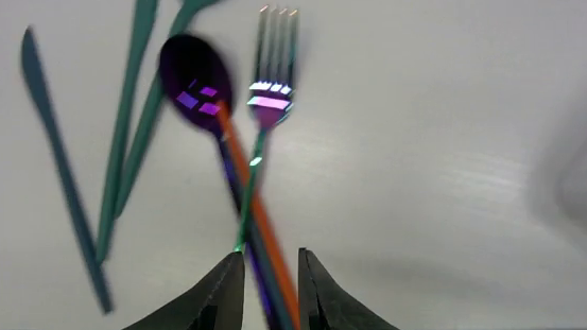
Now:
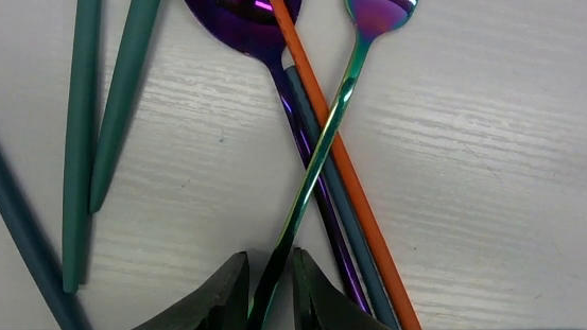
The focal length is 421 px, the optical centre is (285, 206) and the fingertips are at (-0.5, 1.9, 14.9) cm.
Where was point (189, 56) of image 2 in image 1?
[173, 134]
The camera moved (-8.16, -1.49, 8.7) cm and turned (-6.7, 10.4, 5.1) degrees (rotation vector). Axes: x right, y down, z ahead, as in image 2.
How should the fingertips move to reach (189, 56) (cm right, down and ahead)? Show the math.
Match in image 1: (173, 134)
Lens distortion: small
Without the rotation = (173, 134) rotated by (6.7, -10.4, -5.1) degrees = (72, 90)
Disparity in x = 72 - 189 = -117 px
Pixels from centre = 72 - 285 = -213 px
Depth = (focal length · move right - pixels from centre · move ahead) / disparity = (421 · (-8.16) - (-213) · 8.7) / (-117) = (-3435.36 - (-1853.1)) / (-117) = -1582.26 / (-117) = 13.5 cm
Right of the camera = (x - centre x) · depth / focal length = (189 - 285) · 13.5 / 421 = -3.1 cm
Down from the camera = (y - centre y) · depth / focal length = (56 - 206) · 13.5 / 421 = -4.8 cm
From the fingertips = (right, down, depth) - fingertips = (-3.1, -4.8, 13.5) - (-0.5, 1.9, 14.9) = (-2.6, -6.7, -1.4) cm
Between the fingers? no
